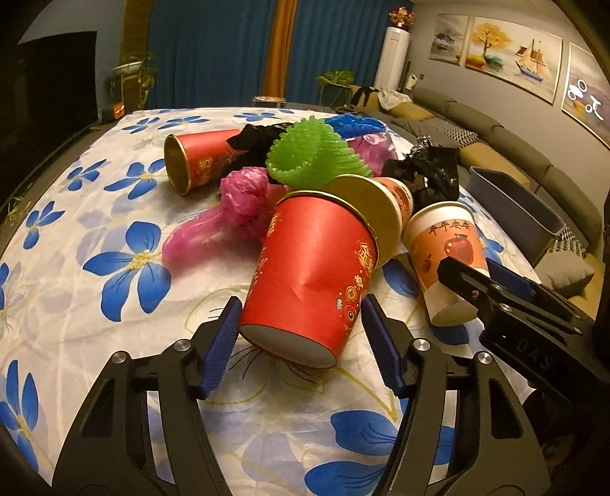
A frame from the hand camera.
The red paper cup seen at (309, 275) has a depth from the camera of 4.0 inches.
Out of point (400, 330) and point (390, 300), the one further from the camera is point (390, 300).
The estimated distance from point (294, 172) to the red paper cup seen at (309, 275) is 2.7 inches.
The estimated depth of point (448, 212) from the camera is 5.9 inches.
